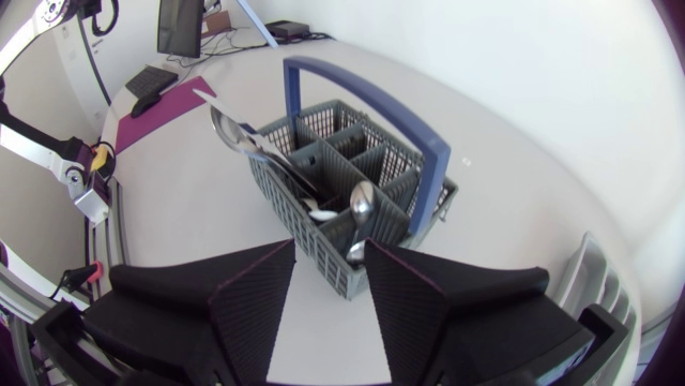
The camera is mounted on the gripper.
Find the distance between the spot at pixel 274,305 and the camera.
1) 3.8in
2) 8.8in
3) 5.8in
1)

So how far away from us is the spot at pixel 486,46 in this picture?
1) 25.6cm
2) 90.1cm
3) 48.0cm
3)

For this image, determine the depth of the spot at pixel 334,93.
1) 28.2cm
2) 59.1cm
2)

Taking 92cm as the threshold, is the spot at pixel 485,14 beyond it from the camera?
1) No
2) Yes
1)

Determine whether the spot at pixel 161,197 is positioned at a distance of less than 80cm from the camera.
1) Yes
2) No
1)

